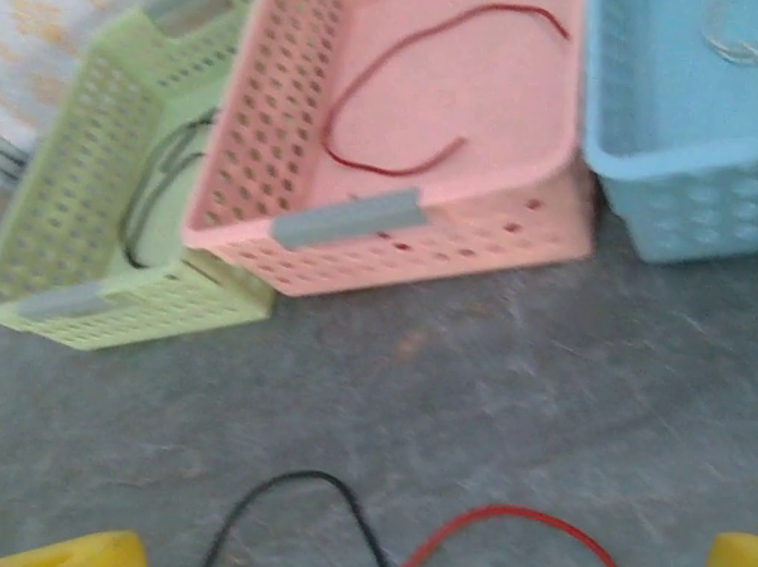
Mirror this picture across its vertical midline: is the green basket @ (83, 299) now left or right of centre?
right
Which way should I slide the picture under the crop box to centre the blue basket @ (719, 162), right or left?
left
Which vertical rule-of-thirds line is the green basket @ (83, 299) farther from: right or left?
right
